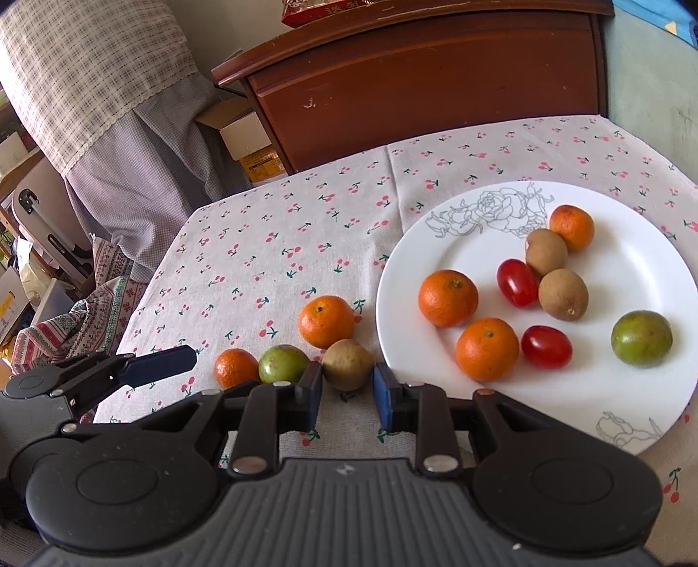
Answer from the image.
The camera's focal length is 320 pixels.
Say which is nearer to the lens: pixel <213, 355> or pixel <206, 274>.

pixel <213, 355>

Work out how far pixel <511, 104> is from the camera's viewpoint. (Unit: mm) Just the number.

299

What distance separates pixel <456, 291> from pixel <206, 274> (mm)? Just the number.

245

